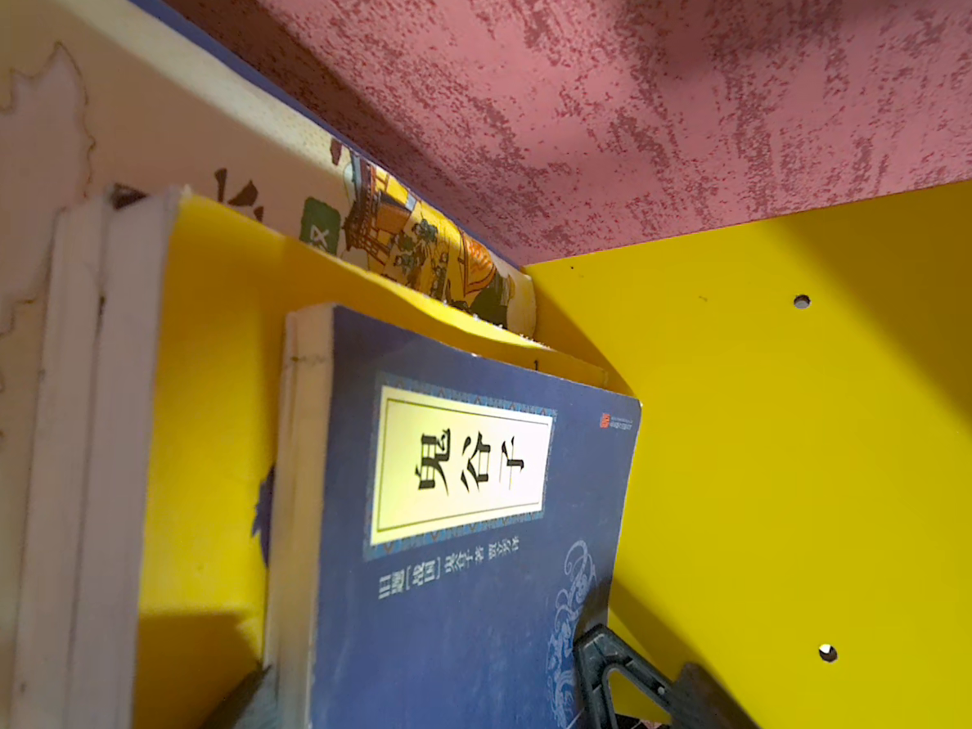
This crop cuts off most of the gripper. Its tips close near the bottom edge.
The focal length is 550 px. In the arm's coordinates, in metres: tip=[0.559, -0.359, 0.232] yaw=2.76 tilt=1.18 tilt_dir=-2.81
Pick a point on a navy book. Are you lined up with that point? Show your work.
Navy book: at (452, 473)
Where the gripper would land if lowered straight down: (361, 681)
Gap right in the image ~ 0.023 m
Gap up in the image ~ 0.037 m
Image right, in the arm's axes = (cos(yaw), sin(yaw)) = (cos(2.76), sin(2.76)) = (-0.928, 0.372)
Image up, in the arm's axes = (-sin(yaw), cos(yaw)) = (-0.372, -0.928)
Move = gap right * image right + gap up * image up = 0.023 * (-0.928, 0.372) + 0.037 * (-0.372, -0.928) = (-0.035, -0.026) m
Goal = tip + move = (0.559, -0.359) + (-0.035, -0.026) = (0.524, -0.385) m
Length of the move = sqrt((-0.035)**2 + (-0.026)**2) = 0.044 m
Lined up (within 0.02 m)? 0.044 >= 0.02, so no
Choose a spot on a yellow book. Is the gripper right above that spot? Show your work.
Yellow book: at (180, 285)
Where the gripper would land if lowered straight down: (361, 681)
Gap right in the image ~ -0.038 m
Gap up in the image ~ 0.063 m
Image right, in the arm's axes = (cos(yaw), sin(yaw)) = (cos(2.76), sin(2.76)) = (-0.928, 0.372)
Image up, in the arm's axes = (-sin(yaw), cos(yaw)) = (-0.372, -0.928)
Move = gap right * image right + gap up * image up = -0.038 * (-0.928, 0.372) + 0.063 * (-0.372, -0.928) = (0.012, -0.073) m
Goal = tip + move = (0.559, -0.359) + (0.012, -0.073) = (0.571, -0.432) m
Length of the move = sqrt(0.012**2 + (-0.073)**2) = 0.074 m
Lined up (within 0.02 m)? 0.074 >= 0.02, so no
